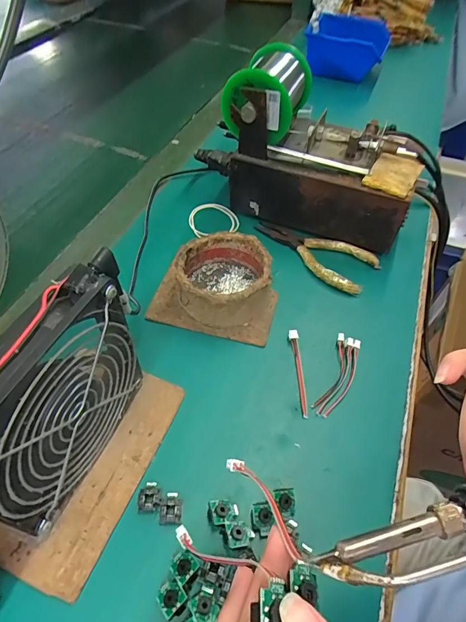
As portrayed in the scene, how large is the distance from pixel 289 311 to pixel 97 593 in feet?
0.813

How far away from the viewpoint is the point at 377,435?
0.288 meters

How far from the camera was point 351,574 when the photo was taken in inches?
5.60

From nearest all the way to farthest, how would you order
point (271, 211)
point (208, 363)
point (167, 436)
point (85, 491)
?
1. point (85, 491)
2. point (167, 436)
3. point (208, 363)
4. point (271, 211)

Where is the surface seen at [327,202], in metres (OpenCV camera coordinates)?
(0.093, -0.106, 0.381)

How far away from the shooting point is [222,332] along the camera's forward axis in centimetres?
33.8

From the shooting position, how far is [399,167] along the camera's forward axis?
375 mm

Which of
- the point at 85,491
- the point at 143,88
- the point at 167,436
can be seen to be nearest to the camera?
the point at 85,491

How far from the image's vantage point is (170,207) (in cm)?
46.1

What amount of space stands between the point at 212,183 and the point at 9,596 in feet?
1.385

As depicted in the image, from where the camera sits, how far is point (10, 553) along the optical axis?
0.232 meters

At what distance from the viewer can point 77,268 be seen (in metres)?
0.206

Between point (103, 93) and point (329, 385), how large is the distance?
1016mm

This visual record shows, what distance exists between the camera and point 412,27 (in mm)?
888

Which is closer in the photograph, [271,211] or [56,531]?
[56,531]

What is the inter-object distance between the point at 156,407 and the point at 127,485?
0.057m

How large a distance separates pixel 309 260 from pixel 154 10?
47.25 inches

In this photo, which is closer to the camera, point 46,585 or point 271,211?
point 46,585

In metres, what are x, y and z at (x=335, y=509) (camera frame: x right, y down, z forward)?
(0.067, 0.130, 0.255)

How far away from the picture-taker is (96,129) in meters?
1.086

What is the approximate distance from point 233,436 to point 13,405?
0.511 feet

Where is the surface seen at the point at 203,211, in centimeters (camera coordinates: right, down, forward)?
(-3.3, -11.3, 44.3)

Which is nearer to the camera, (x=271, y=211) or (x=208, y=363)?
(x=208, y=363)
